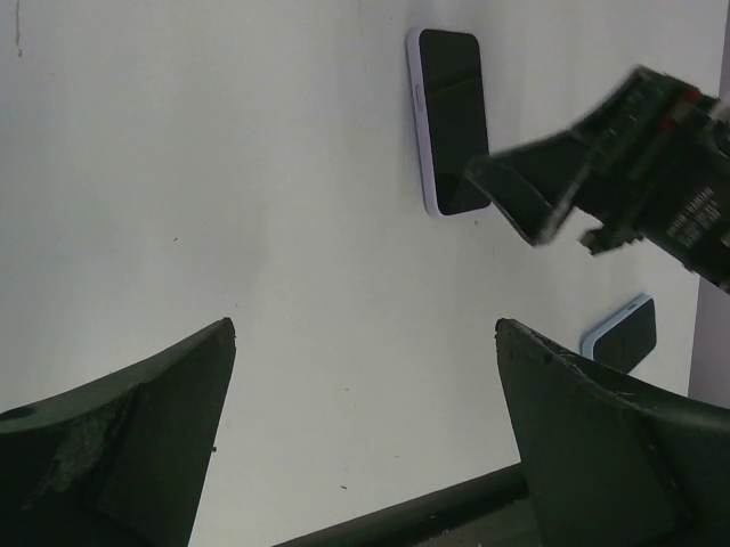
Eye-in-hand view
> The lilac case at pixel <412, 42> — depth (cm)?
34.3 cm
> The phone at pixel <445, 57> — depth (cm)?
35.5 cm
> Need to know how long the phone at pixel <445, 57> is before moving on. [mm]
148 mm
